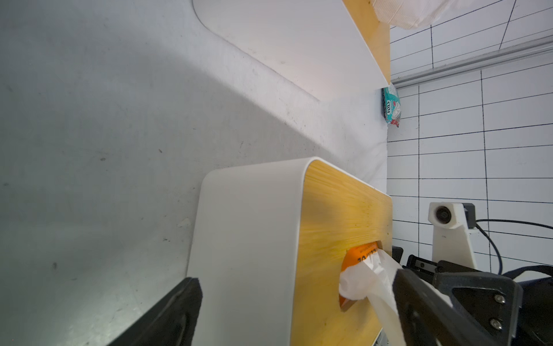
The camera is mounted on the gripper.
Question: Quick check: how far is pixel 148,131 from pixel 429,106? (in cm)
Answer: I'd say 84.0 centimeters.

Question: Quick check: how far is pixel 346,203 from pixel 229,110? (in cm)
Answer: I'd say 11.7 centimeters.

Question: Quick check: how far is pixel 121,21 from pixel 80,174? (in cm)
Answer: I'd say 8.1 centimeters.

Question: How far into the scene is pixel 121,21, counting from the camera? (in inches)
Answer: I'd estimate 4.3 inches.

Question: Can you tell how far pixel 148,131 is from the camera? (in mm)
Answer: 118 millimeters.

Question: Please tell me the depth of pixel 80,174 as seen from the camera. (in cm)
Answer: About 9.6 centimeters from the camera.

